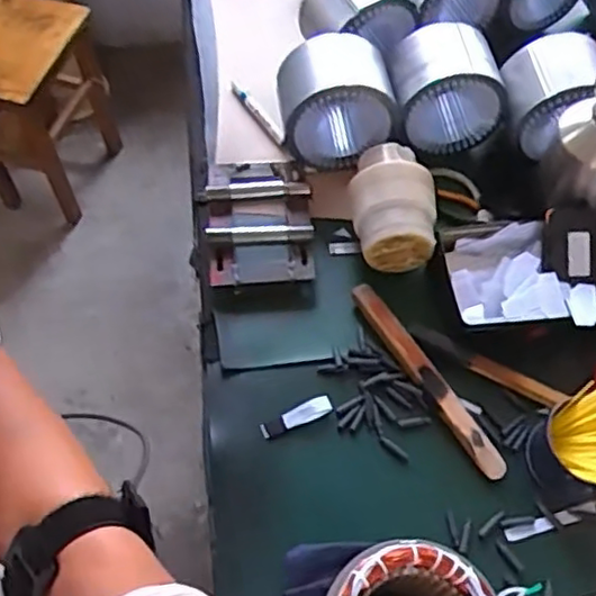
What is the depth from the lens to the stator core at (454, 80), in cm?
101.3
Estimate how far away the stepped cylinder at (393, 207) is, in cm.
92.7
